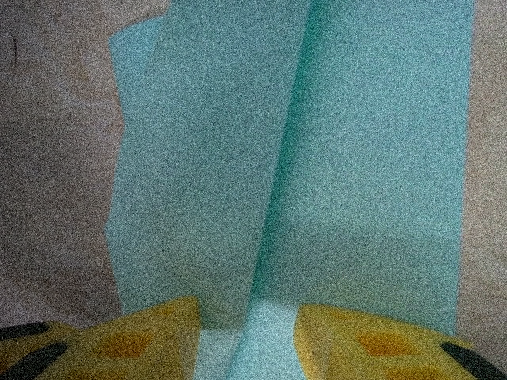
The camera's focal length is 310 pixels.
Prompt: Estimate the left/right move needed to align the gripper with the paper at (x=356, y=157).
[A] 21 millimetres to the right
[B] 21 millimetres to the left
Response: [A] 21 millimetres to the right

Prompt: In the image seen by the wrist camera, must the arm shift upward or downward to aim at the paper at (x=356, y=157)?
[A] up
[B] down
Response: [A] up

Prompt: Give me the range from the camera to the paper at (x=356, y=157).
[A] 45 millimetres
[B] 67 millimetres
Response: [B] 67 millimetres

